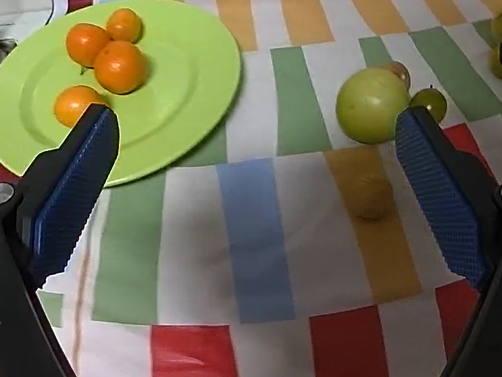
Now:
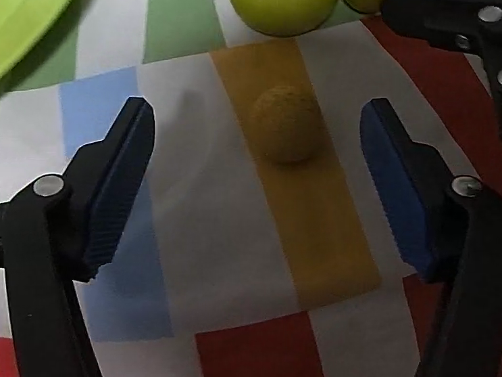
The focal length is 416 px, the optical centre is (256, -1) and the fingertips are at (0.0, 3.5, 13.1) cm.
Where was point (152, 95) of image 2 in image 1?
[284, 176]
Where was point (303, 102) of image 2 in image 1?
[381, 183]
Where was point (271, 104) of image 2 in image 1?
[361, 184]
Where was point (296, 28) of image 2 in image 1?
[379, 139]
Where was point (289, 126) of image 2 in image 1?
[371, 198]
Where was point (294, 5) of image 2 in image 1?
[380, 125]
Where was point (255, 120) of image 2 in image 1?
[351, 193]
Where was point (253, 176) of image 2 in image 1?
[349, 226]
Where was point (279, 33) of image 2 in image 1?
[368, 142]
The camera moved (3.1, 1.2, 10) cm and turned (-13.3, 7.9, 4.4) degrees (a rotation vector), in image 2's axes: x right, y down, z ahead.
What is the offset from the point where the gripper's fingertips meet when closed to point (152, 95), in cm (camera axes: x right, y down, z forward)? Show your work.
Match in image 1: (284, 176)
Lens distortion: too large to triangulate
Depth by eye ≈ 16.2 cm
Right of the camera ≈ -4.2 cm
Down from the camera ≈ 3.9 cm
Offset = (right, down, depth) - fingertips = (-4.2, 3.9, 16.2) - (0.0, 3.5, 13.1) = (-4.2, 0.4, 3.1) cm
If I closed now, would that point be between the fingertips? no
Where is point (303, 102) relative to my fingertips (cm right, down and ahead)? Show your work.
Match in image 1: (381, 183)
Lens distortion: too large to triangulate
Depth by eye ≈ 13.8 cm
Right of the camera = (x - centre x) * depth / focal length = (303 - 256) * 13.8 / 416 = 1.6 cm
Down from the camera = (y - centre y) * depth / focal length = (102 - (-1)) * 13.8 / 416 = 3.4 cm
Offset = (right, down, depth) - fingertips = (1.6, 3.4, 13.8) - (0.0, 3.5, 13.1) = (1.6, -0.1, 0.7) cm
If I closed now, would that point be between the fingertips? maybe
